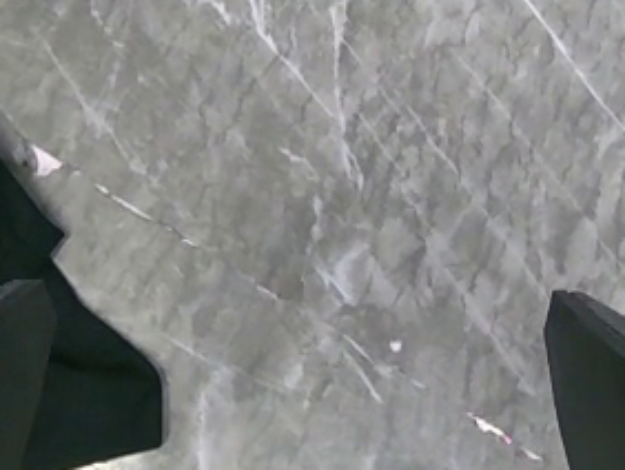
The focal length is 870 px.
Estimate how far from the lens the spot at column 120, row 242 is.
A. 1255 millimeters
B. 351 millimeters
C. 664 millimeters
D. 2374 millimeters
B
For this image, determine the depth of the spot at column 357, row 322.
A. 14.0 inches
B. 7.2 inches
A
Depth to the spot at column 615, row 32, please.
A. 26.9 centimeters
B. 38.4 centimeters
B
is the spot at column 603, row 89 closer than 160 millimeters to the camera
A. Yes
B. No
B
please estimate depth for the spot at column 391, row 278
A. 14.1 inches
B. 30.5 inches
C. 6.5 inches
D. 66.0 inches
A
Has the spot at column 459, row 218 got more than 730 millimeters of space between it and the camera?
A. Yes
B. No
B
